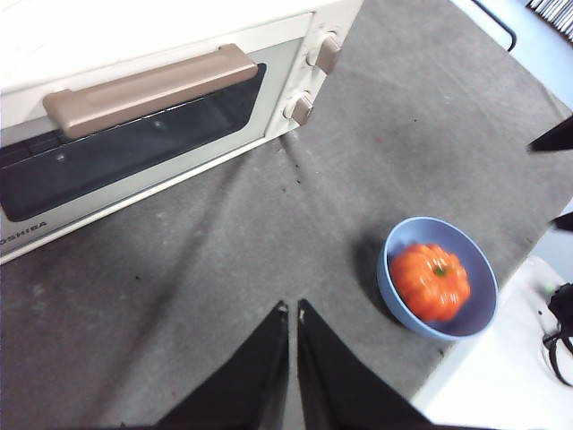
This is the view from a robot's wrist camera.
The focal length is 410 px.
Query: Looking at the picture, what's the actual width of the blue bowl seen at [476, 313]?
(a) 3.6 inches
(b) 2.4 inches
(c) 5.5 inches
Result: c
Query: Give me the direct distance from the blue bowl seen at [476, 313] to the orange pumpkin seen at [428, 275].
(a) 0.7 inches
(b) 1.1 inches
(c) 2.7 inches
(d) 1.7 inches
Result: c
